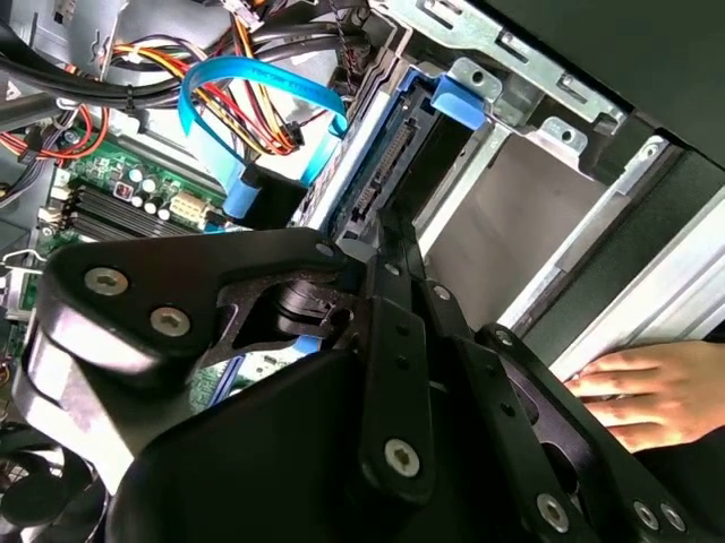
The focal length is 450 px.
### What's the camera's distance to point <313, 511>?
0.060 m

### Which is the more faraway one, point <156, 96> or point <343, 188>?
Point <156, 96>

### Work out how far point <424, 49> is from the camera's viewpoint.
0.151 m

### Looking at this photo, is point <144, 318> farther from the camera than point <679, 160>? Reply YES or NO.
NO

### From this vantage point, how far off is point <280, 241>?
0.107 m

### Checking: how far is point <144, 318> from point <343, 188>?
0.105 m

